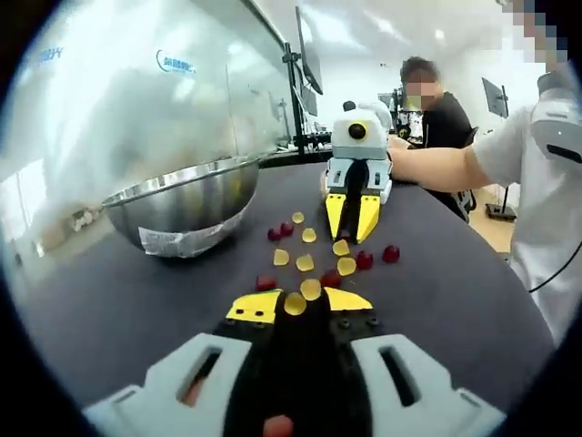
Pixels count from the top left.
What's the range from the camera to the point at (151, 171)? [cm]
53.3 cm

Estimate the real-world distance between the point at (302, 129) and the point at (267, 94). [cm]
85.2 cm

Is it the point at (188, 350) or the point at (164, 327) that's closer to the camera?
the point at (188, 350)

Does the point at (267, 94) appear deeper in the image than the point at (372, 289)? (Y/N)
Y

distance camera the point at (301, 314)
[cm]
11.4 cm

Estimate the real-world distance between the point at (188, 350) and the point at (301, 314). [cm]
8.1 cm

